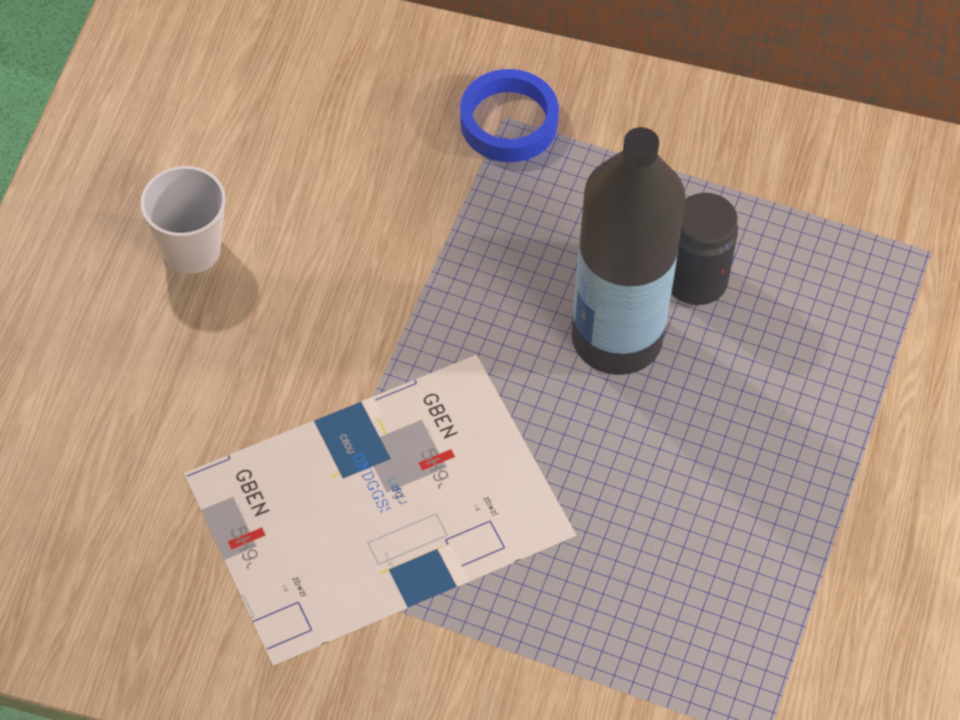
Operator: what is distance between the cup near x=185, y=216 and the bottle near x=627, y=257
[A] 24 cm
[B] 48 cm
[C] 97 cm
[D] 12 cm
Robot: B
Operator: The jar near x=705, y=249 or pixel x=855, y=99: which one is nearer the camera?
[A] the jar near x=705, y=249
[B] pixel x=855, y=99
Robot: A
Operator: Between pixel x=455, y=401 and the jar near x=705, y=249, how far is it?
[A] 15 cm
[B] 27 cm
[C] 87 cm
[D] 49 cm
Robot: B
